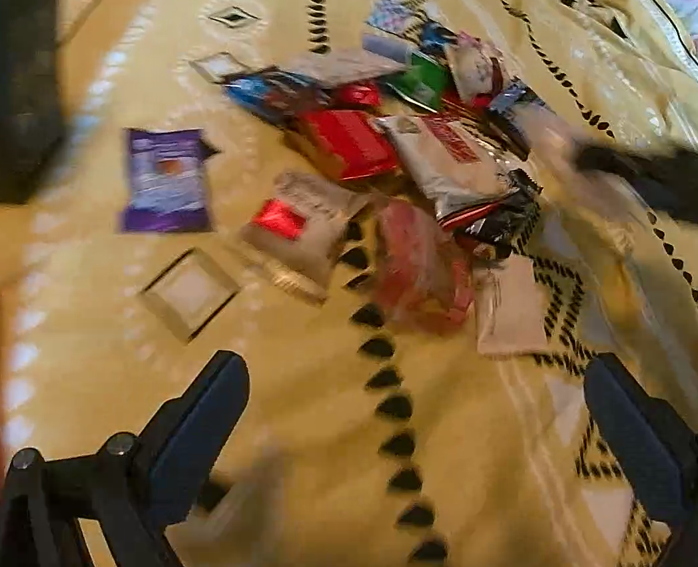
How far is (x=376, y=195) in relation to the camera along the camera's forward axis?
0.25 m

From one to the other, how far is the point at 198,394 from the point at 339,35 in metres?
0.38

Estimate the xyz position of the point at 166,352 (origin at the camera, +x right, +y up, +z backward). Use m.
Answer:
(-0.085, -0.033, -0.175)

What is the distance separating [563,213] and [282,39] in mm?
296

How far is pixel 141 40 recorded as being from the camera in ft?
0.91

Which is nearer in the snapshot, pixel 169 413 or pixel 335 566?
pixel 169 413

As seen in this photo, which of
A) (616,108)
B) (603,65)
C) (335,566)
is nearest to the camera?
(335,566)

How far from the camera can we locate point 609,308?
25.5 centimetres

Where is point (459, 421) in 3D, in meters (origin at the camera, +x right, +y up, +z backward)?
(0.053, -0.071, -0.193)

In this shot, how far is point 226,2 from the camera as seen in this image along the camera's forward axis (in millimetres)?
337

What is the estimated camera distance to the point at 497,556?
155 mm

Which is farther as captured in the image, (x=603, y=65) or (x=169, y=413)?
(x=603, y=65)

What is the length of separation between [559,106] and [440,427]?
396 mm

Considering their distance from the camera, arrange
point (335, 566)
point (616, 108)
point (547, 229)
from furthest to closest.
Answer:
1. point (616, 108)
2. point (547, 229)
3. point (335, 566)

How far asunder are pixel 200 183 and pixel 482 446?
0.692 ft

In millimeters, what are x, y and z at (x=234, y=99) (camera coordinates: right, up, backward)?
(-87, 130, -269)

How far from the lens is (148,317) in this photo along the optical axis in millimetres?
180

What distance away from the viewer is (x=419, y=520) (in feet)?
0.53

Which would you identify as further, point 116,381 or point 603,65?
point 603,65

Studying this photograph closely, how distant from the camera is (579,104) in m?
0.41

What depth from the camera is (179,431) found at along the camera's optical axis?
7.8cm

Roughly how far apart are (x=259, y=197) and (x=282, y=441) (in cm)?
13.7
